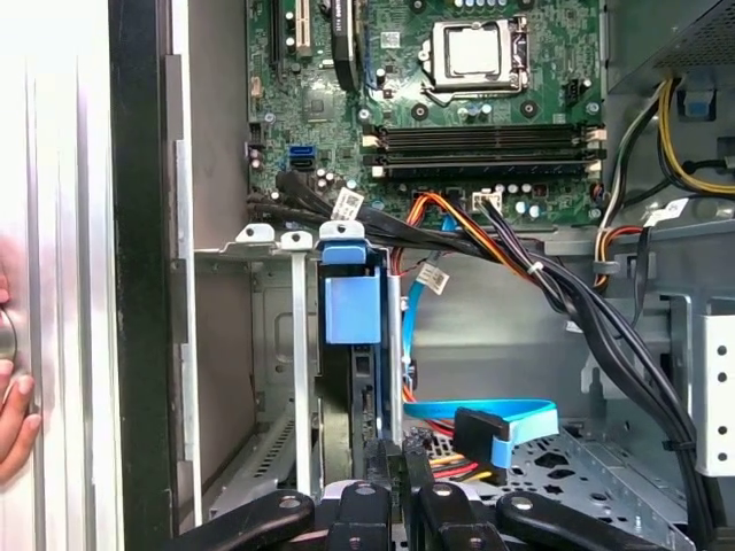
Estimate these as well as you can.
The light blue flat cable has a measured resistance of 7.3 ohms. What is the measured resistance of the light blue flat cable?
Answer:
The light blue flat cable has a measured resistance of 7.3 ohms.
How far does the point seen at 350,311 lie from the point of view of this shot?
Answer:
17.8cm.
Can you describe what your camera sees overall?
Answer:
My camera looks into an open desktop computer, with a green circuit board at the top and bundles of cables running through the grey metal chassis. My black gripper fingers reach in from the bottom, near a blue plastic piece. On the far left, a person's fingers rest by a silvery panel.
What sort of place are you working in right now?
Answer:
I'm working inside an open metal computer case.
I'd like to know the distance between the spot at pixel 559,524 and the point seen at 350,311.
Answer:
10.2cm.
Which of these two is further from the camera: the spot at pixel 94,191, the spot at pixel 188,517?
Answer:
The spot at pixel 94,191.
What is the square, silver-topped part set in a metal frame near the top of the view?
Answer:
It's a computer processor seated in its socket.
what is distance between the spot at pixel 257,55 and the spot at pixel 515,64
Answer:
18.0cm.
